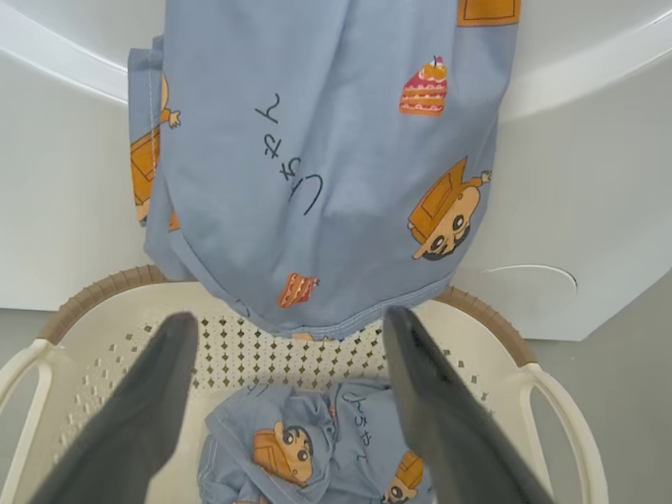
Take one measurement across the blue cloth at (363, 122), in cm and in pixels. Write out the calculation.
True size ≈ 16.2 cm
Edges: (130, 122), (496, 122)
Apparent size = 496 - 130 = 366 px
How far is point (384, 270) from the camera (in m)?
0.226
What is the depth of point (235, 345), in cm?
34.5
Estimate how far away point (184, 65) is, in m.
0.185
